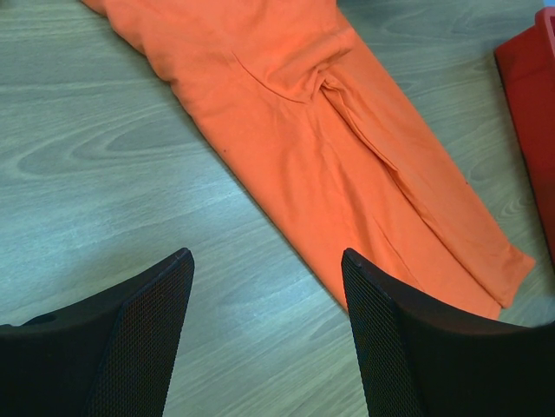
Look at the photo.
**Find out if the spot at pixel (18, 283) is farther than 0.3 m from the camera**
no

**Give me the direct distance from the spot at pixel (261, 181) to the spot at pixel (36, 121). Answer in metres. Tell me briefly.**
roughly 0.172 m

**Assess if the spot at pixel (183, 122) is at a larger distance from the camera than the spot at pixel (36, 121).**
yes

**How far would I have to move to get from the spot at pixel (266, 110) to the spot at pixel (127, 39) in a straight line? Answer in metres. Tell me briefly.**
About 0.124 m apart.

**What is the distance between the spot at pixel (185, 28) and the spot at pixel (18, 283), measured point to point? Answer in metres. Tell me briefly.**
Around 0.225 m.

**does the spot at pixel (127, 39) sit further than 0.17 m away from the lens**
yes

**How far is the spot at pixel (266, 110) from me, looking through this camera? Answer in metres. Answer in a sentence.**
The camera is 0.311 m from the spot at pixel (266, 110).

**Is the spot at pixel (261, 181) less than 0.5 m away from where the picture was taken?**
yes

